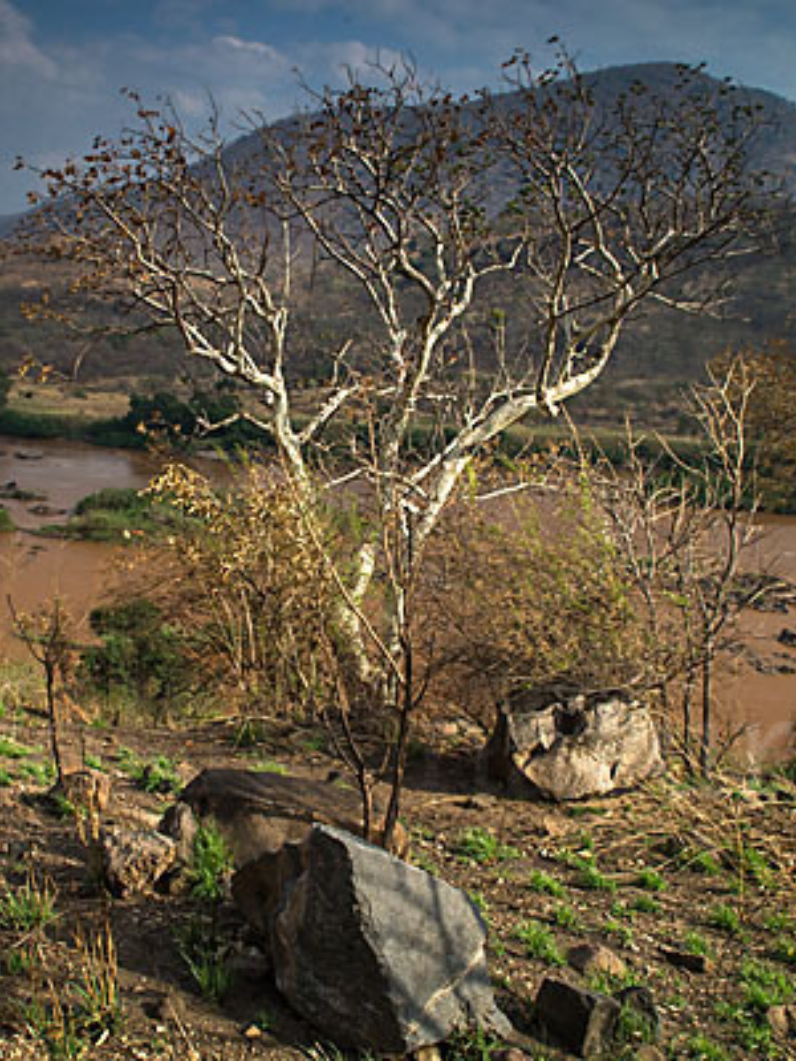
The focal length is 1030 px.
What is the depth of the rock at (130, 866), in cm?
386.5
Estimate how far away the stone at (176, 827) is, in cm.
421.1
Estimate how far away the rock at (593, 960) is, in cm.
375.8
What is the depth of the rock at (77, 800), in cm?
471.9
